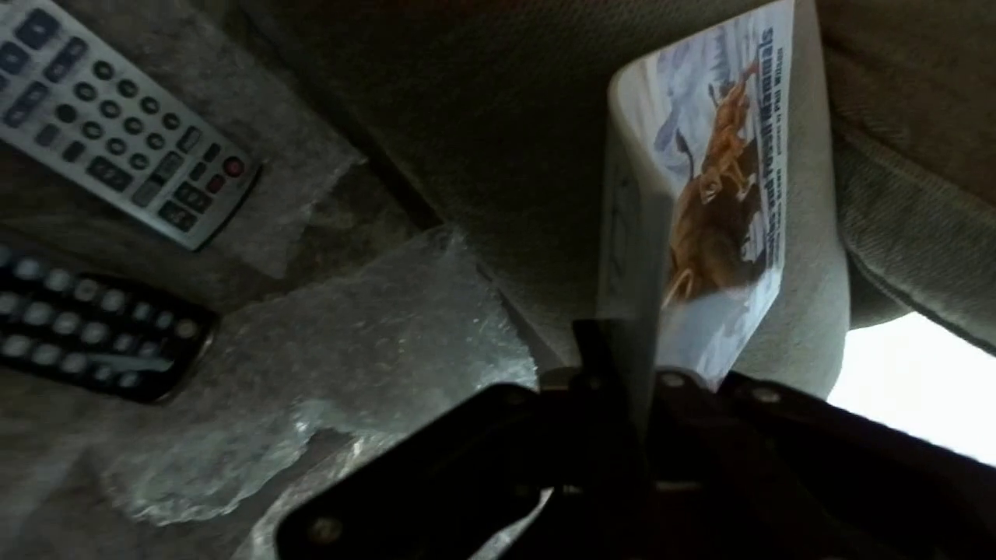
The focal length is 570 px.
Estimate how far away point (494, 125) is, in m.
0.229
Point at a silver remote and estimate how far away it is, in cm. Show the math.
Position in the image: (91, 117)
Edges: (63, 174), (142, 72)
Apparent size = √((142 - 63)² + (174 - 72)²) = 129 px
True size ≈ 4.7 cm
Depth = focal length · true size / apparent size = 570 · 4.7 / 129 = 20.8 cm
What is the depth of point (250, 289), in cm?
26.0
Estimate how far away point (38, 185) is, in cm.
20.5
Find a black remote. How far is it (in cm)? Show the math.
Position in the image: (102, 333)
Edges: (67, 383), (109, 275)
Apparent size = √((109 - 67)² + (383 - 275)²) = 116 px
True size ≈ 4.3 cm
Depth = focal length · true size / apparent size = 570 · 4.3 / 116 = 21.1 cm
